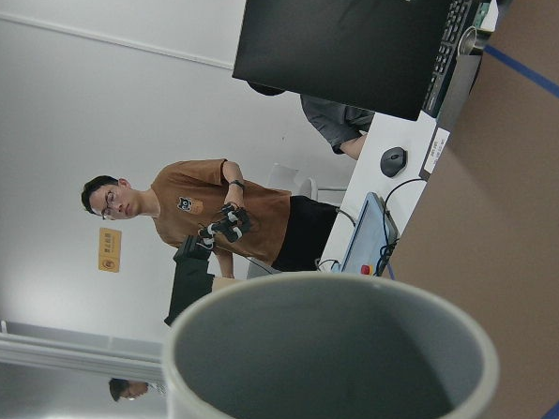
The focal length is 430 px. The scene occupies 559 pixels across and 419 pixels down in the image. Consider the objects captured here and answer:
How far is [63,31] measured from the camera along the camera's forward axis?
2.366 metres

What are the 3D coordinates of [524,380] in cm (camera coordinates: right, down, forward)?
(24.6, 17.2, 43.6)

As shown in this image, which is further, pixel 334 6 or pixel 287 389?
pixel 334 6

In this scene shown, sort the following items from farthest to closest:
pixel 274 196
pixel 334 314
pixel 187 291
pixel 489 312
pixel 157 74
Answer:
pixel 157 74 > pixel 274 196 > pixel 187 291 > pixel 489 312 > pixel 334 314

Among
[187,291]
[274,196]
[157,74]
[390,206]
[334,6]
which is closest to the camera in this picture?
[334,6]

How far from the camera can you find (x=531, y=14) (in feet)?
1.712

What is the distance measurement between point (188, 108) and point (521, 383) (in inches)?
96.41

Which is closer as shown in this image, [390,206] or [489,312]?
[489,312]

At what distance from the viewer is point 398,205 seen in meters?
1.063

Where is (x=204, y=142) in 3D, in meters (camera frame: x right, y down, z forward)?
(-0.470, -0.421, 2.734)

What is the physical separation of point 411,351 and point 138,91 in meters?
2.674

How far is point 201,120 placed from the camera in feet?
8.715

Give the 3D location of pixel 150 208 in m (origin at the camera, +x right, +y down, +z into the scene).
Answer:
(-0.620, -0.005, 2.091)

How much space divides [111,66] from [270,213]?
1332mm

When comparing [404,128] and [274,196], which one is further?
[274,196]

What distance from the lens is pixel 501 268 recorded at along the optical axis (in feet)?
1.647

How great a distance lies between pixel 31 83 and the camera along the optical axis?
250.7cm

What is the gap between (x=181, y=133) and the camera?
2.695 metres

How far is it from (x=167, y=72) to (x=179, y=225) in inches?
38.56

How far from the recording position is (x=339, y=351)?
15.2 cm

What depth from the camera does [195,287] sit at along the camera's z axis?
1.665 m

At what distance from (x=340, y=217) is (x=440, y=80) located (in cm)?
69.8

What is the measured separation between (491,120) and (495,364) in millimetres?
536
